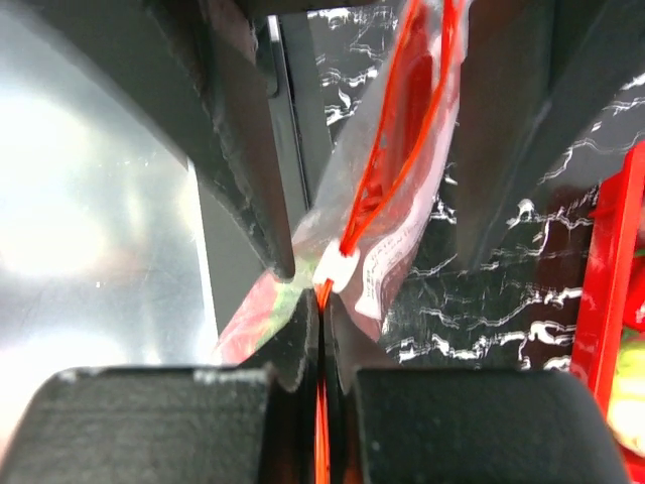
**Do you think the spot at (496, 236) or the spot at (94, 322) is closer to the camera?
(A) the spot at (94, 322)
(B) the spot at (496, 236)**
B

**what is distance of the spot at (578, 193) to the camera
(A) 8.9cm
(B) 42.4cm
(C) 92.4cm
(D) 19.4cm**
B

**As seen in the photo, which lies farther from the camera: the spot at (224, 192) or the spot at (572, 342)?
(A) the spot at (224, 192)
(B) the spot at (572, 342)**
B

